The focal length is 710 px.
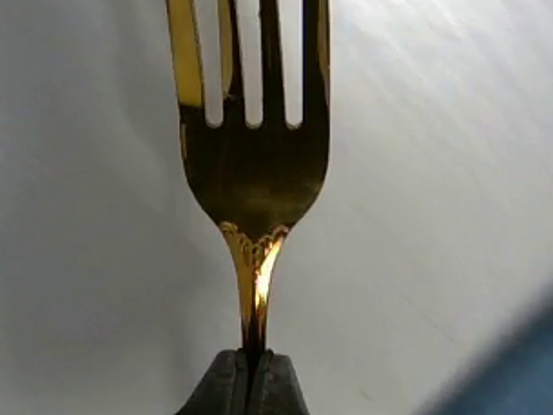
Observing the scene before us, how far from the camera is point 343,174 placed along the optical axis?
6.62 inches

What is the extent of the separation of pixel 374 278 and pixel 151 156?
6.3 centimetres

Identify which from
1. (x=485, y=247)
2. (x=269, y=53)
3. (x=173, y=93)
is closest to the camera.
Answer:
(x=269, y=53)

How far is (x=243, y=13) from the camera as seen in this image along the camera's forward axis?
0.142m

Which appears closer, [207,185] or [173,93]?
[207,185]

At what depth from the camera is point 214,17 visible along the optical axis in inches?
5.87

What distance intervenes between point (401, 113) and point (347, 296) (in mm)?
48

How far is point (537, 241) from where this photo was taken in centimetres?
18.0

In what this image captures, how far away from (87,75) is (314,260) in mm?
68

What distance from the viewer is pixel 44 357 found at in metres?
0.179

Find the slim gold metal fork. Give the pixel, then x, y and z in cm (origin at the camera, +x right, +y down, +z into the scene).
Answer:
(254, 165), at (-0.4, -0.7, 13.2)

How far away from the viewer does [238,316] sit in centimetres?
18.0

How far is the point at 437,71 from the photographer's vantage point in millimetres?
161

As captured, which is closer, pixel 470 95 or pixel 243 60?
pixel 243 60

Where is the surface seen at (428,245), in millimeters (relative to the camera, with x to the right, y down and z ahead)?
(38, 10, 177)

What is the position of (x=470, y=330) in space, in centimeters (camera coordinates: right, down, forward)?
(5.2, 3.3, 18.8)

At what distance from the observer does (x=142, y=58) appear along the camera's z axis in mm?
154

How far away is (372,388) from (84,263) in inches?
3.32
